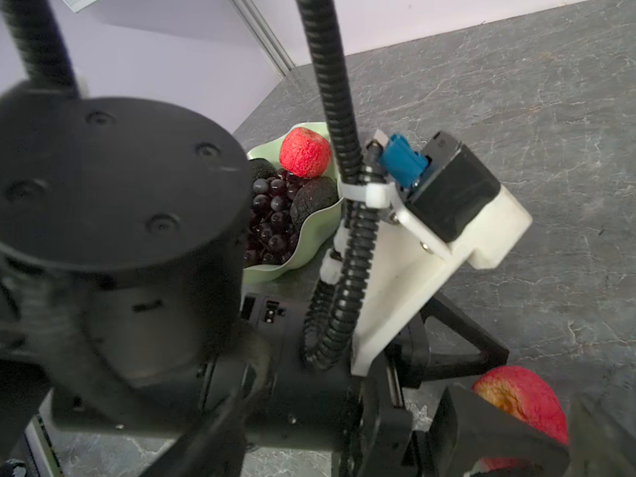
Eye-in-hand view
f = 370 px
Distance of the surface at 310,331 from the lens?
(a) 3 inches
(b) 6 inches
(b) 6 inches
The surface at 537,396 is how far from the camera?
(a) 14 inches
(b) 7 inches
(b) 7 inches
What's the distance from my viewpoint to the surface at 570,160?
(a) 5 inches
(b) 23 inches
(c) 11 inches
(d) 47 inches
(c) 11 inches
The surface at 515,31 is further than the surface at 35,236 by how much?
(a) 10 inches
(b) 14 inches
(b) 14 inches
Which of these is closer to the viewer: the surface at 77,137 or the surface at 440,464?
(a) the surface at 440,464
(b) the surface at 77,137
(b) the surface at 77,137
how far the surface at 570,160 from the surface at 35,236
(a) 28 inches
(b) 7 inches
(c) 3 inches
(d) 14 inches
(d) 14 inches
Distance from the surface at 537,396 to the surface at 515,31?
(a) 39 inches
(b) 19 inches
(b) 19 inches
